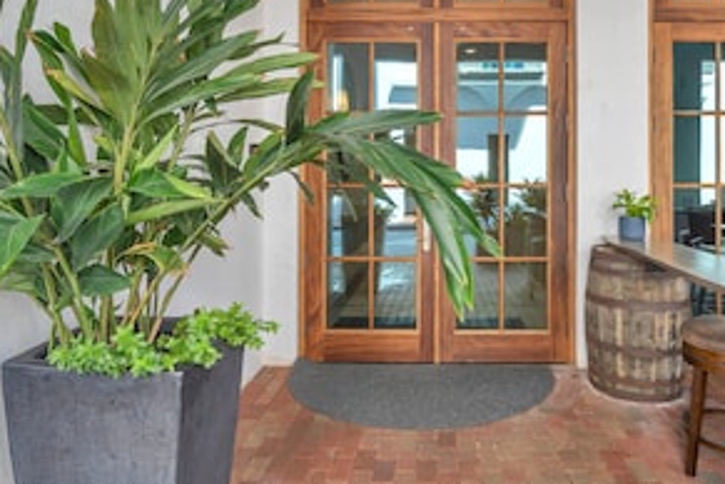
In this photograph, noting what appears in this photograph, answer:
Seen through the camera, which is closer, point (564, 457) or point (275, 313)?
point (564, 457)

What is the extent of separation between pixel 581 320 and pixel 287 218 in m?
2.01

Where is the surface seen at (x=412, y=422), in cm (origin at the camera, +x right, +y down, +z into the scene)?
(29, 87, 310)

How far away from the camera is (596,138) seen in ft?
11.6

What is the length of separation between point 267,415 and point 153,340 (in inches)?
68.7

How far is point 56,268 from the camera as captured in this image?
154 cm

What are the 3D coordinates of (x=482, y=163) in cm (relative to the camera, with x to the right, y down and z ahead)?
(82, -54, 382)

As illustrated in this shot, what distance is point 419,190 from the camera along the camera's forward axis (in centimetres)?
126

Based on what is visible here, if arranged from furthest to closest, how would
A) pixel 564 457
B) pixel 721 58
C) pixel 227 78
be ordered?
pixel 721 58 → pixel 564 457 → pixel 227 78

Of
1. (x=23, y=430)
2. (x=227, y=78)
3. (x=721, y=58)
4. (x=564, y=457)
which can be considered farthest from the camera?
(x=721, y=58)

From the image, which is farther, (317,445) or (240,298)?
(240,298)

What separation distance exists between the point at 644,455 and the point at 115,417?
2.20 metres

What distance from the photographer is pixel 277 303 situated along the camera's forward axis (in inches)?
160

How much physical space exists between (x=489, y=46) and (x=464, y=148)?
696 millimetres

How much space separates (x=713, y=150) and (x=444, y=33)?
6.36 ft

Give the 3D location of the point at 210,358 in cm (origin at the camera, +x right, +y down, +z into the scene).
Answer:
(-35, 27, 159)

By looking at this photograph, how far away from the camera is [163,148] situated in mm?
1328

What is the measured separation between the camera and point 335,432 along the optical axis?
3.06 m

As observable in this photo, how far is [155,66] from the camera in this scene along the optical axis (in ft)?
4.63

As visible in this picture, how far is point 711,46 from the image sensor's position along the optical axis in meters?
3.45

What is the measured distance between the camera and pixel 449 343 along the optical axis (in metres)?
3.94

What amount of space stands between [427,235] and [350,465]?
1.56 metres

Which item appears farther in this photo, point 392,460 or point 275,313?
point 275,313
